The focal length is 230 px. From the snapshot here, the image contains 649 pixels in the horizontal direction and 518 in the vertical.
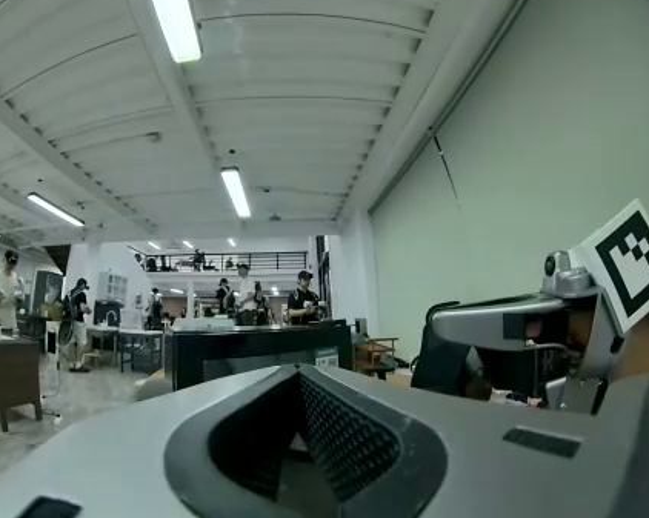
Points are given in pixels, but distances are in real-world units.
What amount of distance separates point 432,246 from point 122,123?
10.373 feet

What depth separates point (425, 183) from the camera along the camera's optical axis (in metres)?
2.10

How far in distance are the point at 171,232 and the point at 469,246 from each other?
4087 mm

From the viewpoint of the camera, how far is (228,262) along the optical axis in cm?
375.2

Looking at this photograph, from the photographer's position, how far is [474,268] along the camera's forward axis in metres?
1.60

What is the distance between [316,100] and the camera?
70.79 inches

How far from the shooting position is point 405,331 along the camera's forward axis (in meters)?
2.52

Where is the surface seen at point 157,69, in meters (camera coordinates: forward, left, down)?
(1.063, 1.105, -1.302)

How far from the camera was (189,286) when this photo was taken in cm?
363.7

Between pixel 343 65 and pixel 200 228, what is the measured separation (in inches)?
125.04

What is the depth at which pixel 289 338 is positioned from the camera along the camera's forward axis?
0.44 metres

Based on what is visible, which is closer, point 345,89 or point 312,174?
point 345,89

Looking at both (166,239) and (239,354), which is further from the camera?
(166,239)

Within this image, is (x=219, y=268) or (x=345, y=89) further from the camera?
(x=219, y=268)

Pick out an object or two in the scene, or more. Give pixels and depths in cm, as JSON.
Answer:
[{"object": "fridge", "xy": [256, 349], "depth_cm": 39.1}]

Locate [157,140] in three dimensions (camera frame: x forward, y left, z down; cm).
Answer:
(186.0, 169.0, -122.3)

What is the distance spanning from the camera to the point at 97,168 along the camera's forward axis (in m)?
1.93

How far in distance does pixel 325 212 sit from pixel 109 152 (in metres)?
3.22
